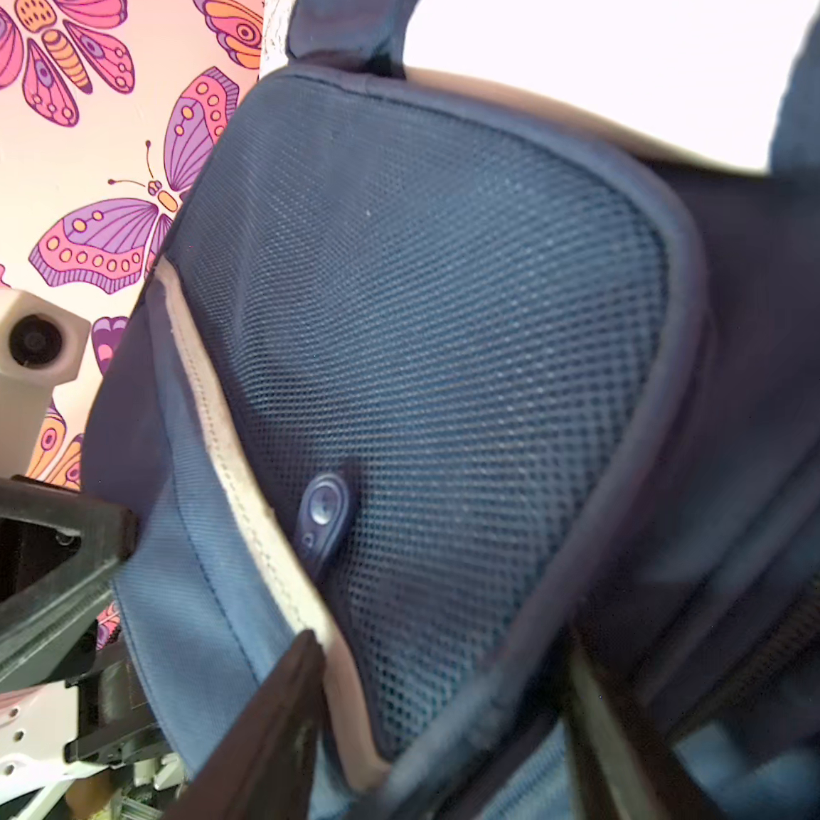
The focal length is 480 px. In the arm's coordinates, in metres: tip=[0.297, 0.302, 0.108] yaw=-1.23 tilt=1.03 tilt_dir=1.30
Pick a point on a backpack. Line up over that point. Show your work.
Backpack: pixel (433, 322)
Where the gripper would land: (441, 660)
Error right in the picture ~ -0.003 m
Error up in the picture ~ 0.063 m
Picture right, in the arm's axes = (cos(yaw), sin(yaw)) = (cos(-1.23), sin(-1.23)) = (0.334, -0.942)
Picture up, in the arm's axes = (-sin(yaw), cos(yaw)) = (0.942, 0.334)
Move = error right * picture right + error up * picture up = -0.003 * (0.334, -0.942) + 0.063 * (0.942, 0.334) = (0.058, 0.024) m
Target = tip + move = (0.297, 0.302) + (0.058, 0.024) = (0.355, 0.326) m
Distance to move = sqrt(0.058**2 + 0.024**2) = 0.063 m
Lined up before moving (within 0.02 m)? 0.063 >= 0.02, so no
